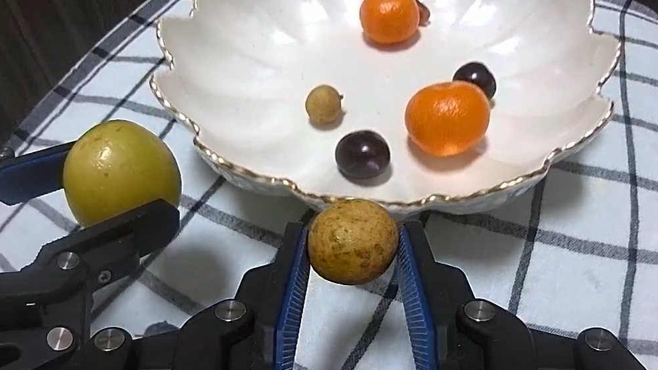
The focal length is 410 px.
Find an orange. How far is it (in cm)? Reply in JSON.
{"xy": [448, 117], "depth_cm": 20.5}
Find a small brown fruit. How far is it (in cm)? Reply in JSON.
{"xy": [322, 101], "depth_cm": 24.1}
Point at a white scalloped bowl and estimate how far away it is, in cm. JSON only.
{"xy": [274, 30], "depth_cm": 31.6}
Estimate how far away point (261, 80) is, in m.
0.284
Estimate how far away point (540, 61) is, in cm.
25.6
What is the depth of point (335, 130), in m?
0.250
